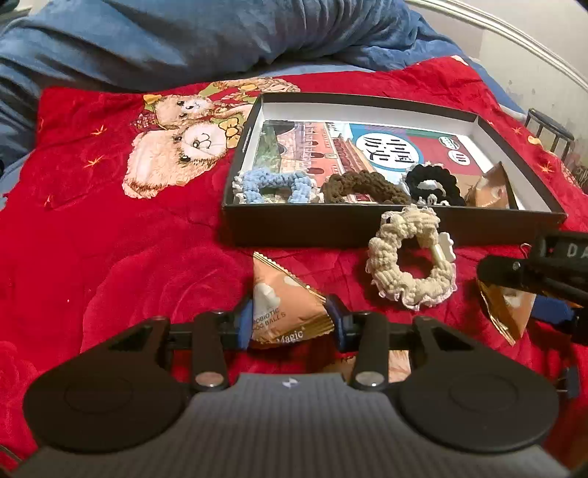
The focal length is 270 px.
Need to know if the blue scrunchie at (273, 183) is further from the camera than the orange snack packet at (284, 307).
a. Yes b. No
a
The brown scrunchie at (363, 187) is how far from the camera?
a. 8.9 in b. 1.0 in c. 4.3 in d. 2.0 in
a
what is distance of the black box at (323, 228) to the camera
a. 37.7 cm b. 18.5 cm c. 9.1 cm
b
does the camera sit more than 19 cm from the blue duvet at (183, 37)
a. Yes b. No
a
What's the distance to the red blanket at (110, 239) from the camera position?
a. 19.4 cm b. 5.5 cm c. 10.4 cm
a
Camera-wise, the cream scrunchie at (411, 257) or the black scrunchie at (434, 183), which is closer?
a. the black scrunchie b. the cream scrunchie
b
